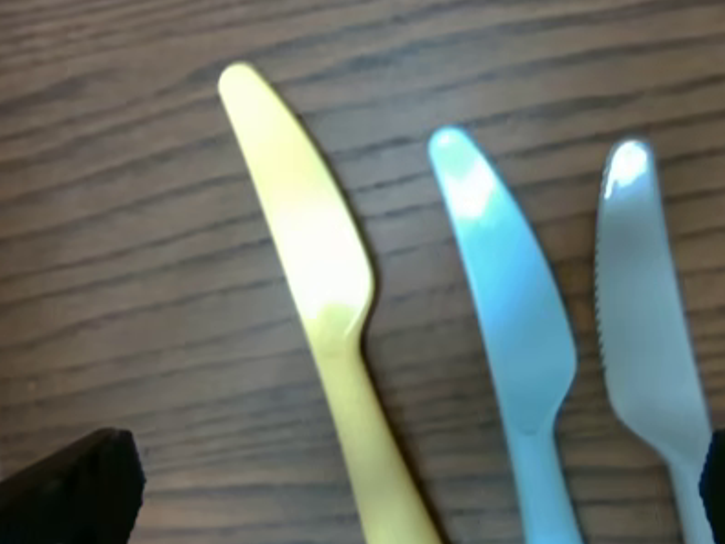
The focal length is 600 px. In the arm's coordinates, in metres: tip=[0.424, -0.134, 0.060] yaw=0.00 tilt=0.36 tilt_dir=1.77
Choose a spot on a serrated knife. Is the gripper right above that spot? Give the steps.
Serrated knife: pixel (531, 350)
Going straight down, the gripper lands at: (432, 345)
Gap right in the picture ≈ 0.026 m
Gap up in the picture ≈ 0.001 m
Picture right, in the arm's axes = (cos(yaw), sin(yaw)) = (cos(0.00), sin(0.00)) = (1.000, 0.000)
Picture up, in the arm's axes = (-sin(yaw), cos(yaw)) = (0.000, 1.000)
Move = gap right · picture right + gap up · picture up = 0.026 · (1.000, 0.000) + 0.001 · (0.000, 1.000) = (0.026, 0.001) m
Goal = tip + move = (0.424, -0.134) + (0.026, 0.001) = (0.450, -0.133) m
Distance to move = √(0.026² + 0.001²) = 0.026 m
Lined up (within 0.02 m)? 0.026 ≥ 0.02, so no
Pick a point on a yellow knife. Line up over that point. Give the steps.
Yellow knife: pixel (306, 213)
Going straight down, the gripper lands at: (432, 345)
Gap right in the picture ≈ -0.034 m
Gap up in the picture ≈ 0.036 m
Picture right, in the arm's axes = (cos(yaw), sin(yaw)) = (cos(0.00), sin(0.00)) = (1.000, 0.000)
Picture up, in the arm's axes = (-sin(yaw), cos(yaw)) = (0.000, 1.000)
Move = gap right · picture right + gap up · picture up = -0.034 · (1.000, 0.000) + 0.036 · (0.000, 1.000) = (-0.034, 0.036) m
Goal = tip + move = (0.424, -0.134) + (-0.034, 0.036) = (0.390, -0.098) m
Distance to move = √((-0.034)² + 0.036²) = 0.050 m
Lined up before moving (within 0.02 m)? 0.050 ≥ 0.02, so no
